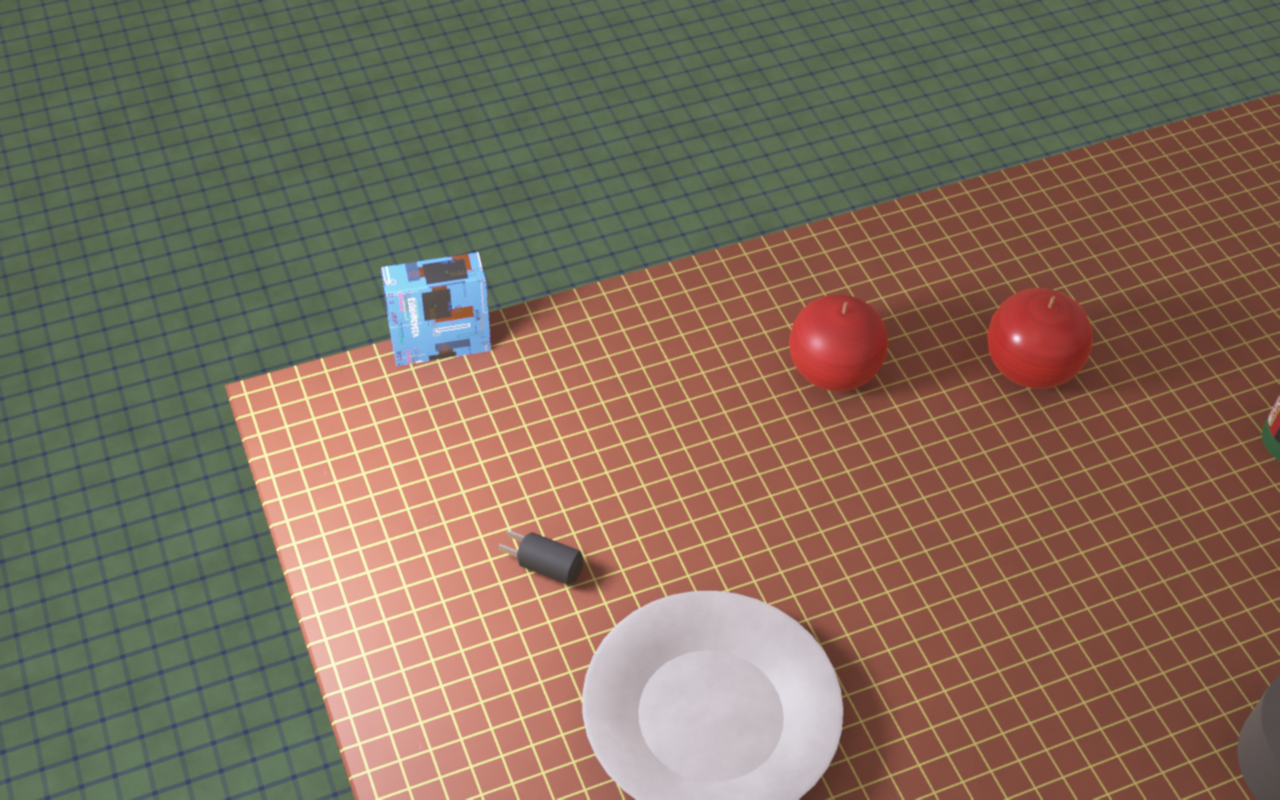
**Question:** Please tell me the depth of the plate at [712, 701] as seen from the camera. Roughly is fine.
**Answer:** Approximately 1.1 metres

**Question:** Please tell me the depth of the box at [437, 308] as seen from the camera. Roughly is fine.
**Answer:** Approximately 1.2 metres

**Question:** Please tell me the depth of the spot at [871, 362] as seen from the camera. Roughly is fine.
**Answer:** Approximately 1.2 metres

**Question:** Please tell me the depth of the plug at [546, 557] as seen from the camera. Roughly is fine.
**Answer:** Approximately 1.1 metres

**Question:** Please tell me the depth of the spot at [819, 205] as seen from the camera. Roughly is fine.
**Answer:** Approximately 2.6 metres

